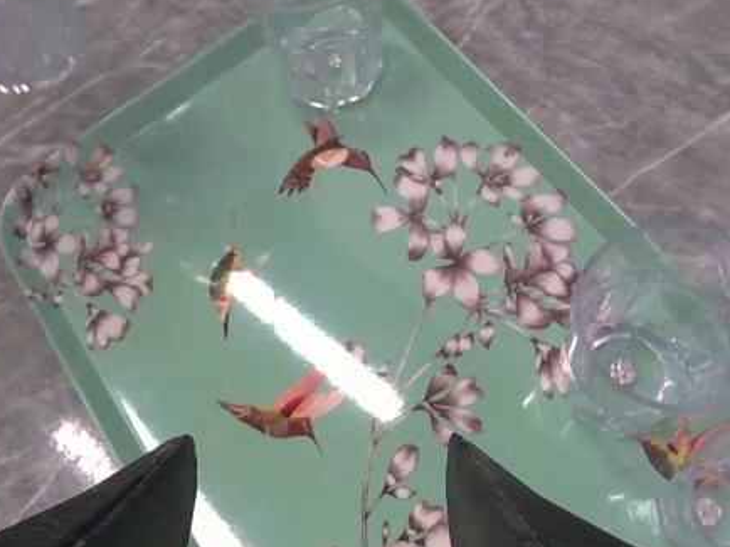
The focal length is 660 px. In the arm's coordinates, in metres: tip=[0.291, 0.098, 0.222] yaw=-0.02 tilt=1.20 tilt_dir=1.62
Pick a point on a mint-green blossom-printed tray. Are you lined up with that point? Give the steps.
Mint-green blossom-printed tray: at (407, 308)
Where the gripper would land, going straight down: (398, 531)
Gap right in the image ~ 0.008 m
Gap up in the image ~ 0.123 m
Image right, in the arm's axes = (cos(yaw), sin(yaw)) = (cos(-0.02), sin(-0.02)) = (1.000, -0.020)
Image up, in the arm's axes = (-sin(yaw), cos(yaw)) = (0.020, 1.000)
Move = gap right * image right + gap up * image up = 0.008 * (1.000, -0.020) + 0.123 * (0.020, 1.000) = (0.010, 0.123) m
New position = tip + move = (0.291, 0.098) + (0.010, 0.123) = (0.301, 0.221) m
Length of the move = sqrt(0.010**2 + 0.123**2) = 0.123 m
Lined up (within 0.02 m)? 0.123 >= 0.02, so no
